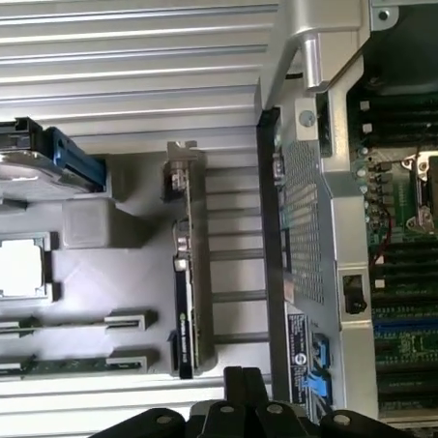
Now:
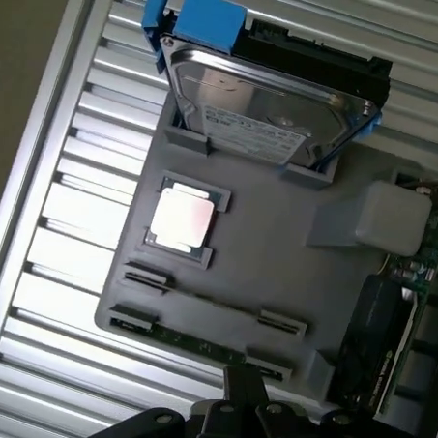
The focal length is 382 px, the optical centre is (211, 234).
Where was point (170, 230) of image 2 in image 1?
[13, 281]
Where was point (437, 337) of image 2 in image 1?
[265, 283]
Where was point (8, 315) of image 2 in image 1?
out of view
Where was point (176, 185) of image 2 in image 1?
[4, 243]
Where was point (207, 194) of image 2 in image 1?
[32, 241]
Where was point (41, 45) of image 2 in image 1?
out of view
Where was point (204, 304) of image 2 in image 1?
[66, 329]
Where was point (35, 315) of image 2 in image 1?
out of view
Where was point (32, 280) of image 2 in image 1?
out of view
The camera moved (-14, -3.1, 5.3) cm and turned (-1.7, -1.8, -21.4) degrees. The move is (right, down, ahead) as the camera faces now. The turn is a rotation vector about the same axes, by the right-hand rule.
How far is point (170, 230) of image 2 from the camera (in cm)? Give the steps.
In image 1: (13, 281)
Lens distortion: small
Without the rotation = (13, 281) rotated by (1.7, 1.8, 21.4) degrees = (26, 197)
Disparity in x = 26 − 170 = -144 px
Pixels from centre = 26 − 211 = -185 px
Depth = (focal length × move right − pixels from centre × move ahead) / disparity = (382 × (-14) − (-185) × 5.3) / (-144) = (-5348 − (-980.5)) / (-144) = -4367.5 / (-144) = 30.3 cm
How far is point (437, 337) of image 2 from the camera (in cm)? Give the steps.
In image 1: (265, 283)
Lens distortion: small
Without the rotation = (265, 283) rotated by (1.7, 1.8, 21.4) degrees = (257, 290)
Disparity in x = 257 − 437 = -180 px
Pixels from centre = 257 − 211 = 46 px
Depth = (focal length × move right − pixels from centre × move ahead) / disparity = (382 × (-14) − 46 × 5.3) / (-180) = (-5348 − 243.8) / (-180) = -5591.8 / (-180) = 31.1 cm
